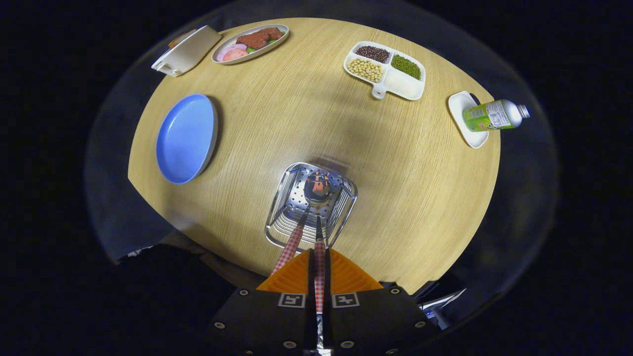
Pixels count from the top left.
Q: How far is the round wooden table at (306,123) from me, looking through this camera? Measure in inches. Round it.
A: 9 in
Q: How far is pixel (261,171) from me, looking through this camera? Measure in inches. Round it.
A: 10 in
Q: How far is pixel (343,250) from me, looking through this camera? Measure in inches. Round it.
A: 11 in
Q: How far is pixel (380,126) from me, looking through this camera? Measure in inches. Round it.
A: 9 in
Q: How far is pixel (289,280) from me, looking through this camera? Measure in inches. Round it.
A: 3 in
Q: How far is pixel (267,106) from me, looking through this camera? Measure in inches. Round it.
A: 9 in
